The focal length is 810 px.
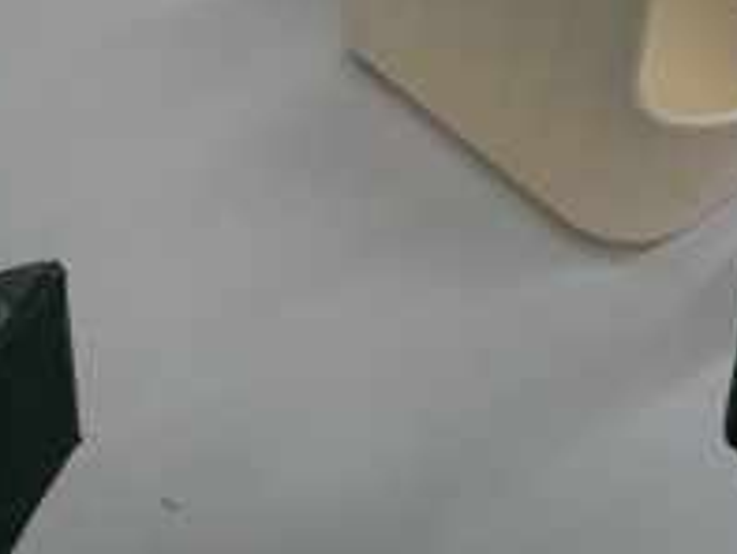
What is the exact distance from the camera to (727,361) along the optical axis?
196mm

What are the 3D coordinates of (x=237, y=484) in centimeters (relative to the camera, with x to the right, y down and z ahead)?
(-2.8, 4.4, 17.3)

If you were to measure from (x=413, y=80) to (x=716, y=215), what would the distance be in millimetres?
93

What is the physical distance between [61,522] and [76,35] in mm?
175

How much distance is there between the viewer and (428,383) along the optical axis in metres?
0.19

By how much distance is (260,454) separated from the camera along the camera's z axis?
17.8cm

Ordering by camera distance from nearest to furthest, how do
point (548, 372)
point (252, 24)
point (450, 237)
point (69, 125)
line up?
point (548, 372) < point (450, 237) < point (69, 125) < point (252, 24)

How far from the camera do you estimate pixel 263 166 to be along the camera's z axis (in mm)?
235

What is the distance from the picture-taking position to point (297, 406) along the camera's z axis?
0.19m

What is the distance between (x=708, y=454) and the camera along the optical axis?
0.18 metres

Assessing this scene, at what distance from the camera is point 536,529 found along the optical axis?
16.9cm

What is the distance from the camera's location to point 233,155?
23.7 centimetres

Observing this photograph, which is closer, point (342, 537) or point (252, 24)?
point (342, 537)

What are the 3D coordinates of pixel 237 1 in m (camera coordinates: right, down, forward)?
(-0.047, -0.099, 0.287)

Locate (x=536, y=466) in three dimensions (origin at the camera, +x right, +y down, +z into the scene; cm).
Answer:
(3.6, 4.1, 17.8)

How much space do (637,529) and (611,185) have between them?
0.08 m

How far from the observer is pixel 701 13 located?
19.5 cm

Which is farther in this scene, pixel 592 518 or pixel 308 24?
pixel 308 24

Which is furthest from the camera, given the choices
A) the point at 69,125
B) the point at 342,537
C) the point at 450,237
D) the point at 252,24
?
the point at 252,24

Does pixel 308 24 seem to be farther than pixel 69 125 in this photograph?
Yes

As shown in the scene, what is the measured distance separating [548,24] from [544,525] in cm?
10.8

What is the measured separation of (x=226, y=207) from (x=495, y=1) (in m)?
0.09
